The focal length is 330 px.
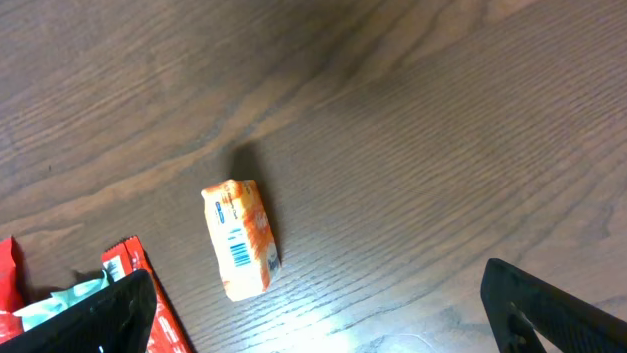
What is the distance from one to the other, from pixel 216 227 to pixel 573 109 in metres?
0.269

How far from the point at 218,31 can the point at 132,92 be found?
0.088 meters

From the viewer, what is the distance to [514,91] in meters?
0.242

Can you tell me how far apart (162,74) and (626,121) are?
1.169 feet

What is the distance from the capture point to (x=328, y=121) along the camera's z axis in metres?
0.253

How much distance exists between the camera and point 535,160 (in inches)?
9.47

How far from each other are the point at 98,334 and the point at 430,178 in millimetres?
225

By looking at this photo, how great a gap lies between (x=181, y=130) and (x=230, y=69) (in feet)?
0.208

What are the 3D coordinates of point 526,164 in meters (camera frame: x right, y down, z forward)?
(0.159, -0.009, 0.241)

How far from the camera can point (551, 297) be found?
0.070 m

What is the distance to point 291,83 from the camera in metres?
0.256

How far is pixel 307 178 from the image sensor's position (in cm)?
25.4

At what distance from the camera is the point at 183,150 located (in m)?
0.262

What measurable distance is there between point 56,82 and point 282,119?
19.8cm

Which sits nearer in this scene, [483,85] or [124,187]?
[483,85]

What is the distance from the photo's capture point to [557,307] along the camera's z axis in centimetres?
6.7

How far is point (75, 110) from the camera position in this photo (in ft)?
0.885

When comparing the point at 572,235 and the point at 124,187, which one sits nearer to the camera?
the point at 572,235

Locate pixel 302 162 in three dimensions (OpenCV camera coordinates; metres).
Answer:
(-0.009, -0.011, 0.254)

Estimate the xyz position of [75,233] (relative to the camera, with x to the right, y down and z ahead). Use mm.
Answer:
(-199, 48, 268)

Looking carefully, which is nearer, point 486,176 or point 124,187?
point 486,176
